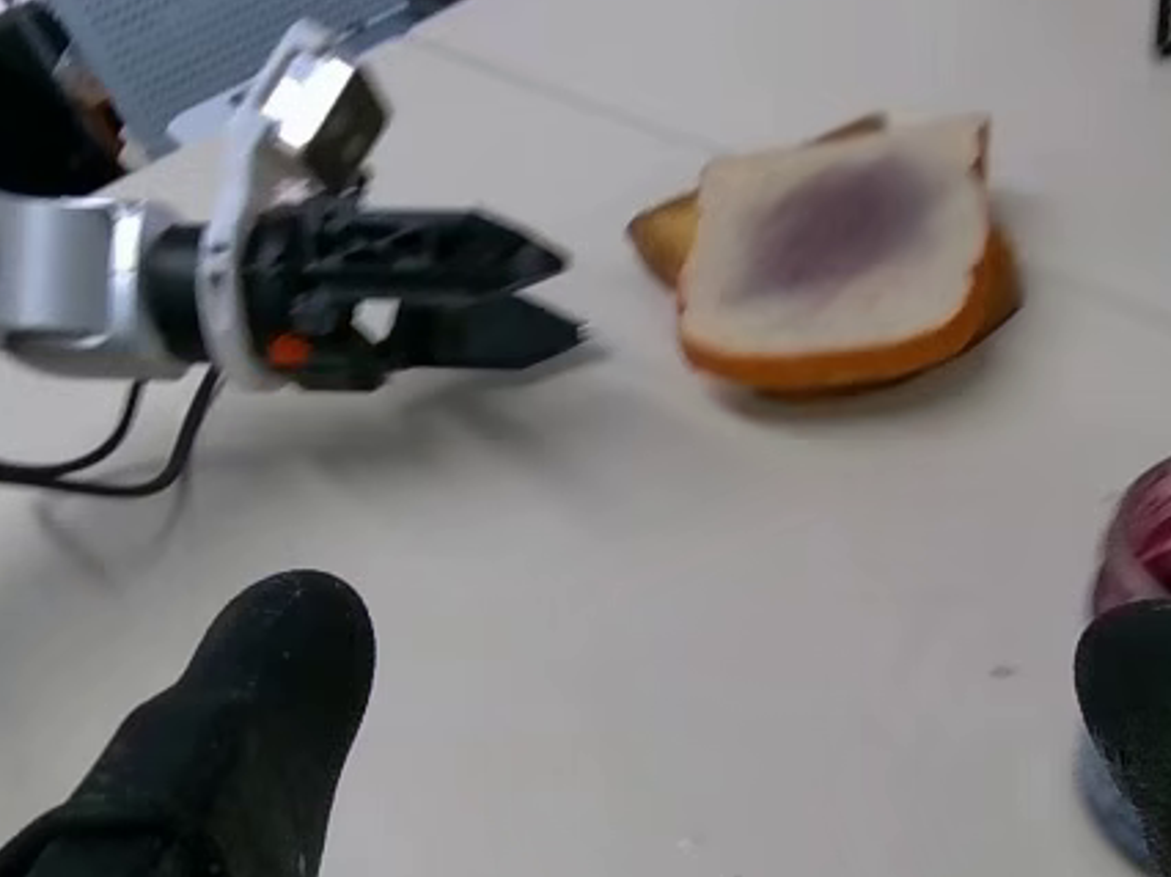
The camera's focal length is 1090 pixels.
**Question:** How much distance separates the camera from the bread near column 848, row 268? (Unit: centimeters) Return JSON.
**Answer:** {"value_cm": 35.8}

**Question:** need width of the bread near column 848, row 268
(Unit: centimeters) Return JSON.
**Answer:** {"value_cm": 10.5}

